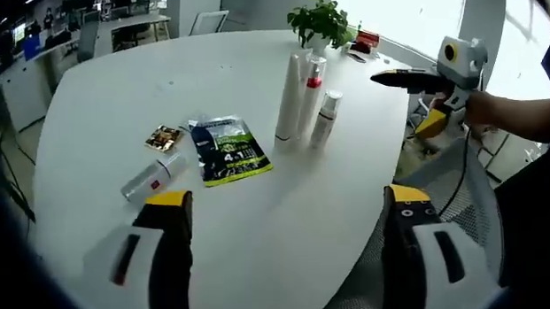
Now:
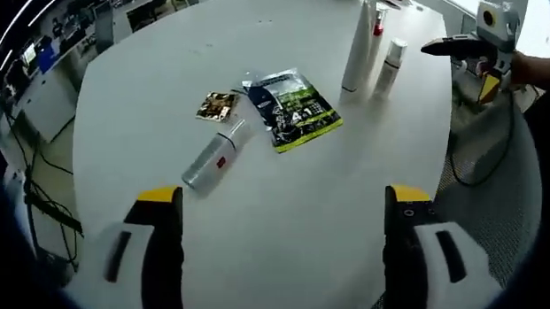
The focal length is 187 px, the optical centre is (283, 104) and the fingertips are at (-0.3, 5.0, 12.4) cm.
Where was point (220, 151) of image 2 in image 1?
[155, 176]
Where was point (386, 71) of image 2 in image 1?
[321, 122]
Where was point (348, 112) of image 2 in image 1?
[280, 159]
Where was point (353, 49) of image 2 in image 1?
[284, 100]
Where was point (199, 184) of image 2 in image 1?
[134, 199]
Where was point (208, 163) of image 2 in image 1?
[144, 183]
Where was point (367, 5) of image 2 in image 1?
[297, 58]
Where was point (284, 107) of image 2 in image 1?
[220, 148]
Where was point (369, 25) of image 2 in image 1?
[299, 77]
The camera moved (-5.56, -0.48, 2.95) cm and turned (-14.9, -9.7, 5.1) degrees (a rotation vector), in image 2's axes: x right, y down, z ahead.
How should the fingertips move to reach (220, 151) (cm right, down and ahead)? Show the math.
Same point in image 1: (155, 176)
Lens distortion: too large to triangulate
Depth ≈ 22.8 cm
Right of the camera ≈ -8.2 cm
Down from the camera ≈ 6.1 cm
Offset = (right, down, depth) - fingertips = (-8.2, 6.1, 22.8) - (-0.3, 5.0, 12.4) = (-7.9, 1.1, 10.4) cm
Between the fingers? no
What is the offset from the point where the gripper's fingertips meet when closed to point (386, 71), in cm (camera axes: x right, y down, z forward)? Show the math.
Same point in image 1: (321, 122)
Lens distortion: too large to triangulate
Depth ≈ 27.8 cm
Right of the camera ≈ 17.5 cm
Down from the camera ≈ -5.6 cm
Offset = (right, down, depth) - fingertips = (17.5, -5.6, 27.8) - (-0.3, 5.0, 12.4) = (17.8, -10.6, 15.4) cm
Between the fingers? no
